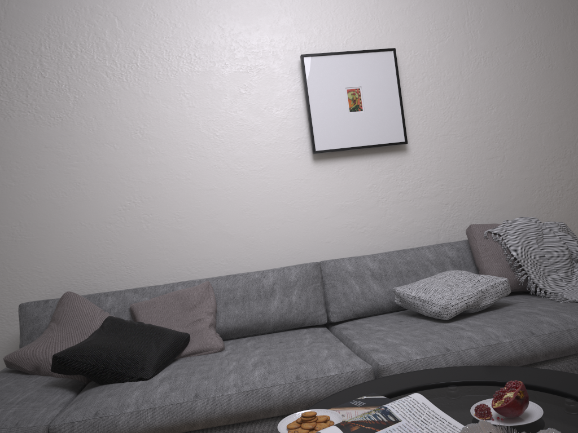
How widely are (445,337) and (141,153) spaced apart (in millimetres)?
1863

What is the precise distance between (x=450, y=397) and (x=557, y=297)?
121 cm

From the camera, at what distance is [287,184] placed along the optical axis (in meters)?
2.91

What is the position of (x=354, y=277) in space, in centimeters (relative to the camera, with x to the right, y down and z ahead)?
(24, 32, 261)

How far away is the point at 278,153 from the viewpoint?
2.90 m

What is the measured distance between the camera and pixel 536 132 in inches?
126

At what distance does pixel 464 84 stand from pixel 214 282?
1.95 meters

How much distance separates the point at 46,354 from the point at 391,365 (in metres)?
1.42

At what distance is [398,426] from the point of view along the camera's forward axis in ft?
3.85

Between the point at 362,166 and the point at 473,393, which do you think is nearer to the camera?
the point at 473,393

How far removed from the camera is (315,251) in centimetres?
293

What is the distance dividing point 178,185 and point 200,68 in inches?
26.6

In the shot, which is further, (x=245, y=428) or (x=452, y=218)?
(x=452, y=218)

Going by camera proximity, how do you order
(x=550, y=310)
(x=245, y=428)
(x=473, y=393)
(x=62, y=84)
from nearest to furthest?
(x=473, y=393) → (x=245, y=428) → (x=550, y=310) → (x=62, y=84)

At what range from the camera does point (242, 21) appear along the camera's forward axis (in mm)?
2887

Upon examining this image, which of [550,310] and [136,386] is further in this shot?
[550,310]

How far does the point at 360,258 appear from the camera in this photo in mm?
2674

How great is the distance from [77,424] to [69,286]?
4.09 feet

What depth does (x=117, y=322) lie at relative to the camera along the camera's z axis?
2170 millimetres

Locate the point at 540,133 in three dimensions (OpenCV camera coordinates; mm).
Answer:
(1482, -533, 3202)

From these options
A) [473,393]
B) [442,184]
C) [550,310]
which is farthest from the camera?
[442,184]

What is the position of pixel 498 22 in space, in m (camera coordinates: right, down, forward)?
(1.20, -1.24, 3.17)

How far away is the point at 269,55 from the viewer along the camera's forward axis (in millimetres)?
2909
